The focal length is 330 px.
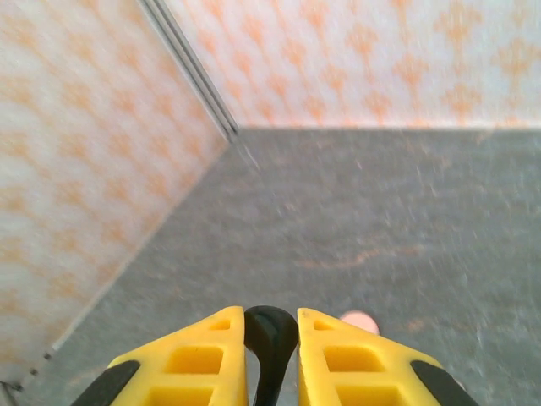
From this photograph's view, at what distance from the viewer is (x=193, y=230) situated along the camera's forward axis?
657 millimetres

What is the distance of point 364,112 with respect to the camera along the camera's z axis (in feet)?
2.140

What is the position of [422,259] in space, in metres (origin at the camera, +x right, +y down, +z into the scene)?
(0.187, 0.074, 0.415)

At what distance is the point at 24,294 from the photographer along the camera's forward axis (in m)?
0.614

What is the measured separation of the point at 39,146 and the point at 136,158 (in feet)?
0.619

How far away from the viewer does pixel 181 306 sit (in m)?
0.533

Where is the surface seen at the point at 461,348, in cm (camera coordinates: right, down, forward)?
(19.0, 15.1, 33.3)

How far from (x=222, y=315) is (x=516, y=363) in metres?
0.350

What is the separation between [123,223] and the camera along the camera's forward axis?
0.745 meters

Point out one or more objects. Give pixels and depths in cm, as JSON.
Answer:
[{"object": "black earbud", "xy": [270, 338], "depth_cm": 8.6}]

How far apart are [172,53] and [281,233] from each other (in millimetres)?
524

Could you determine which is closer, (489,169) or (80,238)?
(489,169)

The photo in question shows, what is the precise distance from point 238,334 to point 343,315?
0.365 metres

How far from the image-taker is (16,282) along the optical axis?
0.603 metres

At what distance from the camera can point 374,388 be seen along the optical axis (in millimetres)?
58

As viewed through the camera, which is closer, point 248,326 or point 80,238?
point 248,326

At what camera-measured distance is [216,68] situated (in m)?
0.790

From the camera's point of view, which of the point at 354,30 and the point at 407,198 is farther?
the point at 354,30
